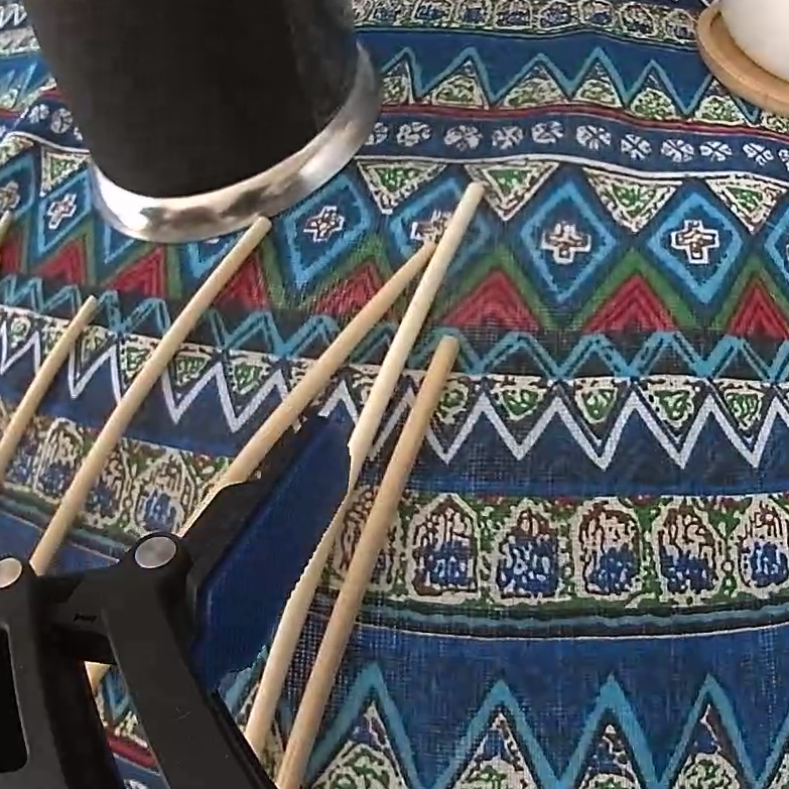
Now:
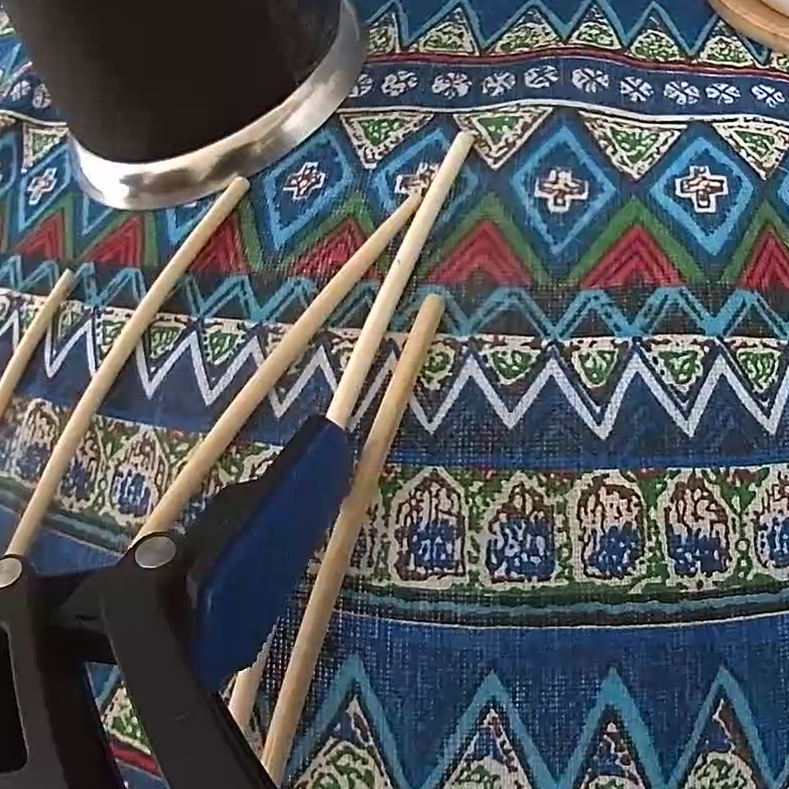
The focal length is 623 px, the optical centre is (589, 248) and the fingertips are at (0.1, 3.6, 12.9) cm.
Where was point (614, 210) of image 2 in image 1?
[614, 261]
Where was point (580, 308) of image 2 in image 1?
[583, 351]
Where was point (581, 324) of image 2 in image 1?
[584, 366]
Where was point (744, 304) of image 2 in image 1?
[731, 349]
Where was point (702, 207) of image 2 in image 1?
[696, 258]
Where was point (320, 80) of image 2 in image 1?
[339, 126]
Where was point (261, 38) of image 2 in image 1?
[288, 82]
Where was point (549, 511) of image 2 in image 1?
[553, 534]
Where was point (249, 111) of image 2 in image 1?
[274, 156]
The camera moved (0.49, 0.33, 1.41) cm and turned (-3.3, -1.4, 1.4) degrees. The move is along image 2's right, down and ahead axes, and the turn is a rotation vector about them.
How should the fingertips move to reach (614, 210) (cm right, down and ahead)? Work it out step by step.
Match in image 1: (614, 261)
Lens distortion: small
With the camera's turn undone = (614, 261) rotated by (3.3, 1.4, -1.4) degrees = (629, 224)
Shift in x = 629 − 614 = 15 px
Pixels from centre = 629 − 589 = 40 px
Depth = (focal length × move right − pixels from centre × move ahead) ÷ shift = (623 × 0.49 − 40 × 1.41) ÷ 15 = (305.27 − 56.4) ÷ 15 = 248.87 ÷ 15 = 16.6 cm
Right of the camera = (x − centre x) × depth ÷ focal length = (614 − 589) × 16.6 ÷ 623 = 0.7 cm
Down from the camera = (y − centre y) × depth ÷ focal length = (210 − 248) × 16.6 ÷ 623 = -1.0 cm
From the fingertips = (right, down, depth) − fingertips = (0.7, -1.0, 16.6) − (0.1, 3.6, 12.9) = (0.6, -4.6, 3.7) cm
Would closing now pinch that exact spot? no
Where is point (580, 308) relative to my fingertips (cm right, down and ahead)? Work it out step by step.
Match in image 1: (583, 351)
Lens distortion: small
With the camera's turn undone = (583, 351) rotated by (3.3, 1.4, -1.4) degrees = (600, 314)
Shift in x = 600 − 580 = 20 px
Pixels from centre = 600 − 589 = 11 px
Depth = (focal length × move right − pixels from centre × move ahead) ÷ shift = (623 × 0.49 − 11 × 1.41) ÷ 20 = (305.27 − 15.51) ÷ 20 = 289.76 ÷ 20 = 14.5 cm
Right of the camera = (x − centre x) × depth ÷ focal length = (580 − 589) × 14.5 ÷ 623 = -0.2 cm
Down from the camera = (y − centre y) × depth ÷ focal length = (308 − 248) × 14.5 ÷ 623 = 1.4 cm
From the fingertips = (right, down, depth) − fingertips = (-0.2, 1.4, 14.5) − (0.1, 3.6, 12.9) = (-0.3, -2.2, 1.6) cm
Would closing now pinch that exact spot? no
